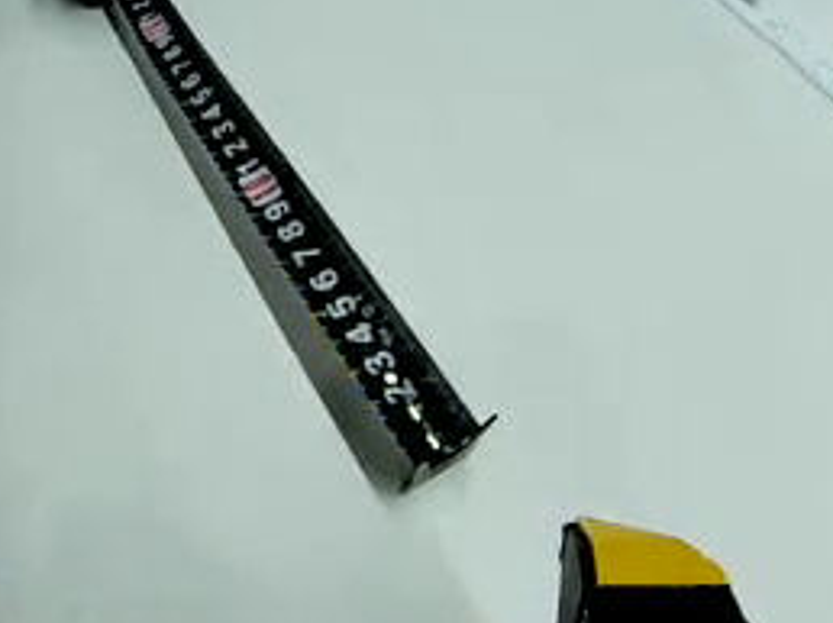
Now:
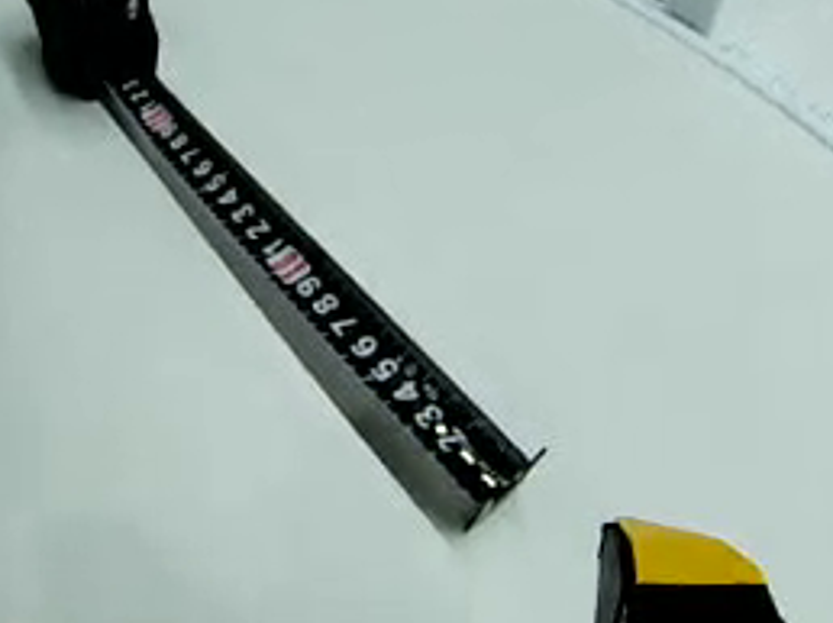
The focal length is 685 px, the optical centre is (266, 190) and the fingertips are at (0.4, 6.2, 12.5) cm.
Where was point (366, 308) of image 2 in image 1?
[331, 239]
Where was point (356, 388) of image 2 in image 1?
[308, 324]
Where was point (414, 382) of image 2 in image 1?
[370, 324]
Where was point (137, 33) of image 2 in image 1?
out of view
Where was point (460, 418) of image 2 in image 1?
[412, 369]
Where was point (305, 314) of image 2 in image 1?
[266, 239]
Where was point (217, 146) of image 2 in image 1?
[209, 61]
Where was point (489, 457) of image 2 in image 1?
[437, 417]
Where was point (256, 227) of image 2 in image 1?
[234, 145]
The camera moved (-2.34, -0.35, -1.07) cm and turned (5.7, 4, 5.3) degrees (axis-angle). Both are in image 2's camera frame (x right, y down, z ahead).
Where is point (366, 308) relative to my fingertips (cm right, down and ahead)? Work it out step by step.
Match in image 1: (331, 239)
Lens distortion: small
Corrected for the turn = (331, 239) rotated by (-5.7, -4, -5.3) degrees = (291, 304)
Disparity in x = 291 - 366 = -75 px
Pixels from centre = 291 - 266 = 25 px
Depth = (focal length × move right - pixels from centre × move ahead) / disparity = (685 × (-2.34) - 25 × (-1.07)) / (-75) = (-1602.9 - (-26.75)) / (-75) = -1576.15 / (-75) = 21.0 cm
Right of the camera = (x - centre x) × depth / focal length = (366 - 266) × 21.0 / 685 = 3.1 cm
Down from the camera = (y - centre y) × depth / focal length = (308 - 190) × 21.0 / 685 = 3.6 cm
Offset = (right, down, depth) - fingertips = (3.1, 3.6, 21.0) - (0.4, 6.2, 12.5) = (2.7, -2.6, 8.5) cm
Between the fingers? no
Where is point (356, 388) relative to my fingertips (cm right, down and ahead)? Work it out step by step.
Match in image 1: (308, 324)
Lens distortion: small
Corrected for the turn = (308, 324) rotated by (-5.7, -4, -5.3) degrees = (276, 394)
Disparity in x = 276 - 356 = -80 px
Pixels from centre = 276 - 266 = 10 px
Depth = (focal length × move right - pixels from centre × move ahead) / disparity = (685 × (-2.34) - 10 × (-1.07)) / (-80) = (-1602.9 - (-10.7)) / (-80) = -1592.2 / (-80) = 19.9 cm
Right of the camera ≈ 2.7 cm
Down from the camera ≈ 6.0 cm
Offset = (right, down, depth) - fingertips = (2.7, 6.0, 19.9) - (0.4, 6.2, 12.5) = (2.3, -0.2, 7.4) cm
Between the fingers? no
